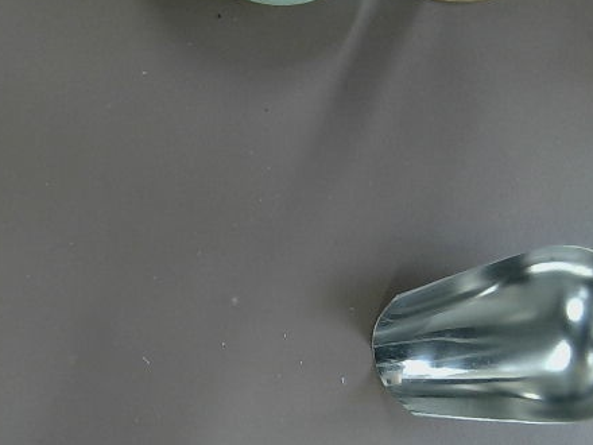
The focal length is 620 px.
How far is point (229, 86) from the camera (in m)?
0.382
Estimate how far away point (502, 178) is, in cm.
38.3
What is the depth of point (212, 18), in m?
0.384
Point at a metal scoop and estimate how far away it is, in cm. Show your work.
Location: (541, 336)
Endpoints: (532, 251), (532, 422)
Size in the image = 422 - 251 = 171 px
Real size ≈ 9.8 cm
Distance from the camera = focal length × real size / size in the image = 620 × 9.8 / 171 = 35.5 cm
